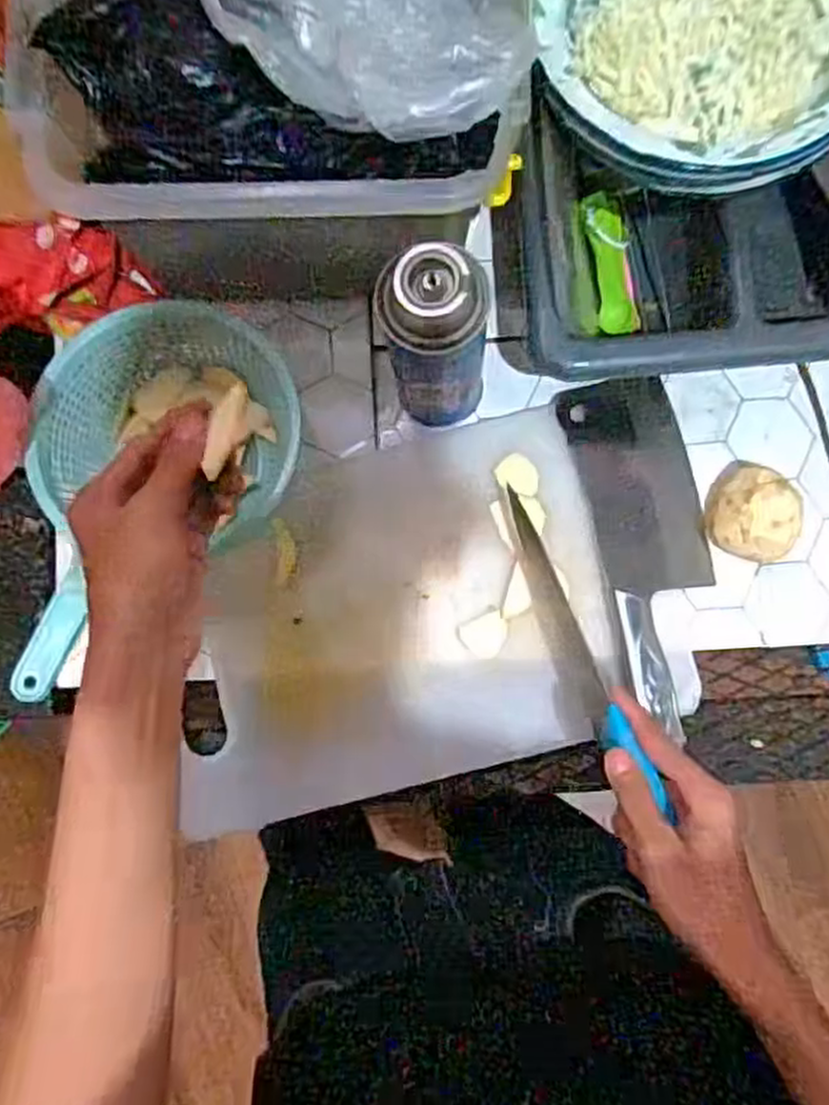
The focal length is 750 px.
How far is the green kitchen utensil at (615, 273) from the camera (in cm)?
55.8
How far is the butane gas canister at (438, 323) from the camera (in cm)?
49.6
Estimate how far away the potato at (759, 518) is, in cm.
54.1
